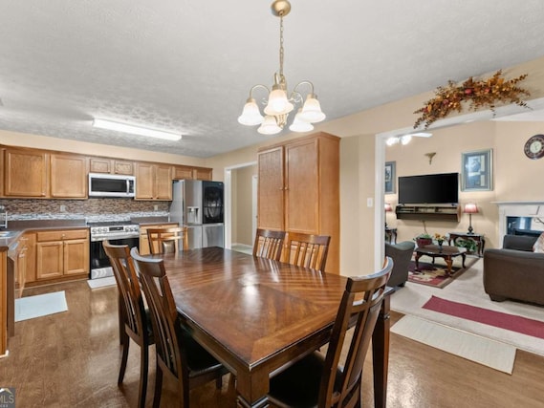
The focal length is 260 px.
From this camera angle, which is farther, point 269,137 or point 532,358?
point 269,137

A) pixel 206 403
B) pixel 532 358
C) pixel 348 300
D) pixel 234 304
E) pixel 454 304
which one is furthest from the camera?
pixel 454 304

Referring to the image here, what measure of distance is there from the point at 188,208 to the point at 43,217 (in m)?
2.37

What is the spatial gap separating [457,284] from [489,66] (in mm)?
3066

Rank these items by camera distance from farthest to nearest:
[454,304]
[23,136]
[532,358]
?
[23,136] > [454,304] > [532,358]

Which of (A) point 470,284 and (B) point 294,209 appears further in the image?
(A) point 470,284

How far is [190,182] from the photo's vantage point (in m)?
5.10

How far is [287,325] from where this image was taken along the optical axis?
1.04 m

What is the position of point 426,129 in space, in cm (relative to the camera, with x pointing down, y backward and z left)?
(-80, -283, -166)

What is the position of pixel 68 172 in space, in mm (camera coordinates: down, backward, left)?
(-530, -4118, 3420)

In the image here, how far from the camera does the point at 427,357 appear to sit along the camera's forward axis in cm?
210

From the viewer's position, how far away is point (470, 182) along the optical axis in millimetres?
6081

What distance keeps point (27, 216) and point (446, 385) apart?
572 cm

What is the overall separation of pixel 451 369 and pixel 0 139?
240 inches

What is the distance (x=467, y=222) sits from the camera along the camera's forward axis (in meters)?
6.14

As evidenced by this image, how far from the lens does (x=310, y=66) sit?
2.18 metres

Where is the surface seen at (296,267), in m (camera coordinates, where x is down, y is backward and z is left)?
(0.49, -1.99, -0.19)

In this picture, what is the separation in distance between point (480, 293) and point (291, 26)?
13.1 ft

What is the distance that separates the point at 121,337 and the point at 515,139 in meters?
7.50

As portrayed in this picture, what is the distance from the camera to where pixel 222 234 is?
5454mm

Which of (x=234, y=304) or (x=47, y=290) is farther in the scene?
(x=47, y=290)

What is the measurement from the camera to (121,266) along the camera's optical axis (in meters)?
1.43

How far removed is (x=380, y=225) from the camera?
317cm
